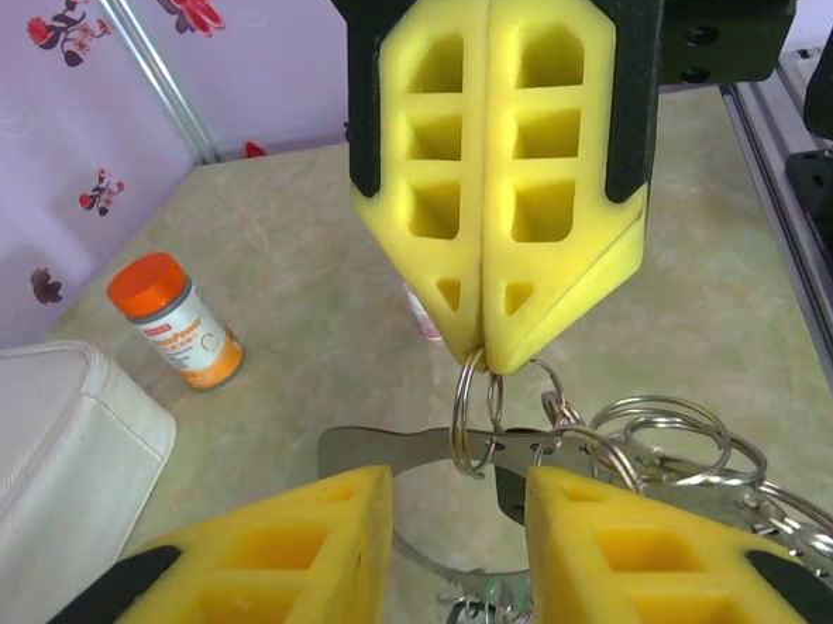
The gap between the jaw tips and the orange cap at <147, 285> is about 0.37 meters.
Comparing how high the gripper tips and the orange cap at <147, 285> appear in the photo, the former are lower.
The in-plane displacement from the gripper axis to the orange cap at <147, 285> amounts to 0.22 meters to the left and 0.12 meters down.
